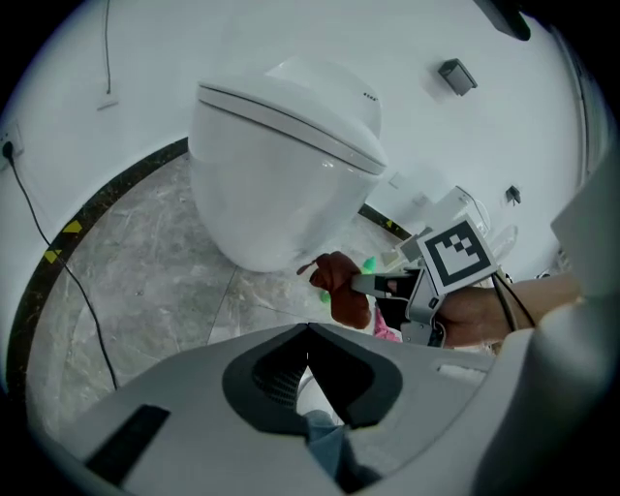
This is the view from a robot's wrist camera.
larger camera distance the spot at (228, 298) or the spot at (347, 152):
The spot at (228, 298)
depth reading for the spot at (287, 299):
17.7 inches
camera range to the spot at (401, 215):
39.2 inches
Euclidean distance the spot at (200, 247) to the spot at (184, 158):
24.6 inches
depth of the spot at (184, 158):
22.9 inches
